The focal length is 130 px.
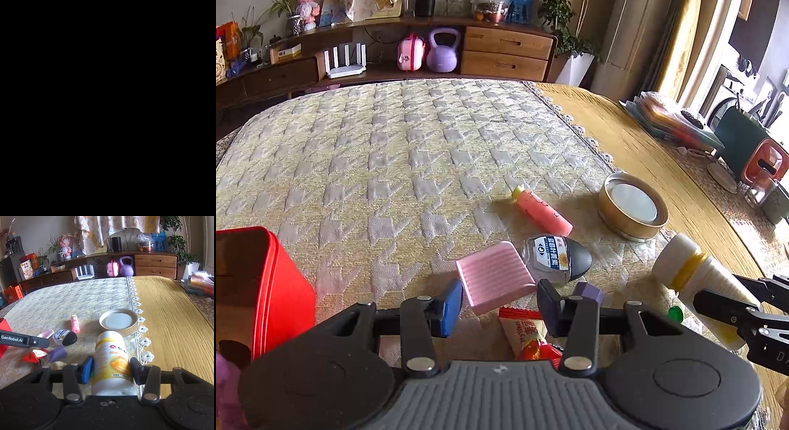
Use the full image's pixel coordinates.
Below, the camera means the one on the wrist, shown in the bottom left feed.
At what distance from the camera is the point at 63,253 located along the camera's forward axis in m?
1.663

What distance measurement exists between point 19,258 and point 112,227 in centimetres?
173.2

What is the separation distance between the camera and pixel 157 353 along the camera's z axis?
0.200 meters

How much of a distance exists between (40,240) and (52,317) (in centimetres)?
219.0

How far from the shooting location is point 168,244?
136.4 centimetres

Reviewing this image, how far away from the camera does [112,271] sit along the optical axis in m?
1.531

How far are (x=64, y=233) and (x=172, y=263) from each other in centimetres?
157.8

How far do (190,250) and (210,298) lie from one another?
1.392m

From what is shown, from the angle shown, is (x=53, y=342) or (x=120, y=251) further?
(x=120, y=251)

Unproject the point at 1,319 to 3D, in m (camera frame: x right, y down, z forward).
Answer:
(-0.290, -0.014, 0.272)

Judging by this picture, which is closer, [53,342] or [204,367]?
[204,367]

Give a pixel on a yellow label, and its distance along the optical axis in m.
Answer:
(110, 363), 0.109 m

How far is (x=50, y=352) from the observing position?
216mm

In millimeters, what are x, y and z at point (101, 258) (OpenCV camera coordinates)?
(-88, -945, 1766)

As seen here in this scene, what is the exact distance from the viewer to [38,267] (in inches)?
76.69

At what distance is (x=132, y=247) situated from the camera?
157.0 cm

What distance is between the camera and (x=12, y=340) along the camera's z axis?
0.138 meters

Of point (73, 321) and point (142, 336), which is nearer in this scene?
point (142, 336)
